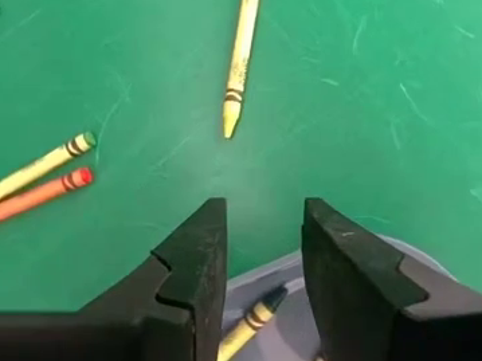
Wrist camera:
Input: Splitting the image down the middle, would the left piece hold less or more of the orange crayon at (74, 180) than the right piece?
Output: more
Input: After a 180-degree roll of the camera about its lens axis, is the yellow crayon at (231, 106) pictured to the right or left of the orange crayon at (74, 180)?
Output: left
